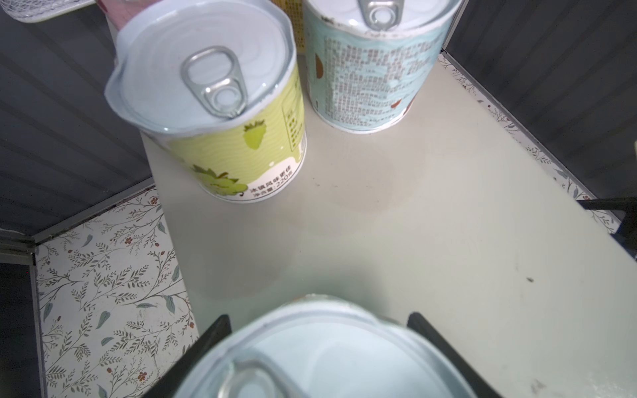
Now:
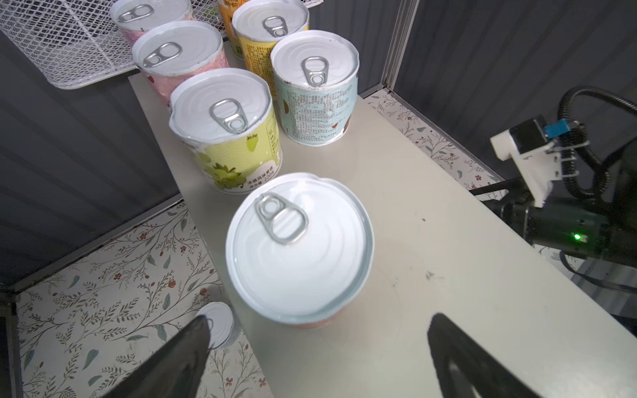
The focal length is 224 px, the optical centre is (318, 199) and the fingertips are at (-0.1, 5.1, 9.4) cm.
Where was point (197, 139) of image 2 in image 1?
[153, 126]
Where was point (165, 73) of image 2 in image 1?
out of view
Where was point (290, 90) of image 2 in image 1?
[330, 35]
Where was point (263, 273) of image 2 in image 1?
out of view
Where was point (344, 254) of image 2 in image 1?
out of view
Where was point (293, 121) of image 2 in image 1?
[329, 93]
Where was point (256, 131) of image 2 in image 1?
[263, 115]
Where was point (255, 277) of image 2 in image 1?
out of view
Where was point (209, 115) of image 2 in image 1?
[180, 79]
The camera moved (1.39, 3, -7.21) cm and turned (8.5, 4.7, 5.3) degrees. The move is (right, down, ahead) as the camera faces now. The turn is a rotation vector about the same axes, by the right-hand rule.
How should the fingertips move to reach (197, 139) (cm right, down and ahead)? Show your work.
Match in image 1: (153, 126)
Lens distortion: small
Without the rotation = (153, 126) rotated by (-8.5, -4.7, -5.3) degrees = (124, 174)
Parallax in x = 124 - 197 = -73 px
Pixels from centre = 124 - 318 = -194 px
Depth = (focal length × move right - pixels from centre × move ahead) / parallax = (224 × 1.39 - (-194) × (-7.21)) / (-73) = (311.36 - 1398.74) / (-73) = -1087.38 / (-73) = 14.9 cm
Right of the camera ≈ -8.1 cm
Down from the camera ≈ -3.7 cm
From the fingertips = (right, down, depth) - fingertips = (-8.1, -3.7, 14.9) - (-0.1, 5.1, 9.4) = (-8.0, -8.8, 5.5) cm
Between the fingers? no
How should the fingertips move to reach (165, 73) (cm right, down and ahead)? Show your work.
Match in image 1: out of view, so can't triangulate
Depth by eye ≈ 18.0 cm
Right of the camera ≈ -12.4 cm
Down from the camera ≈ -9.5 cm
From the fingertips = (right, down, depth) - fingertips = (-12.4, -9.5, 18.0) - (-0.1, 5.1, 9.4) = (-12.3, -14.6, 8.6) cm
Between the fingers? no
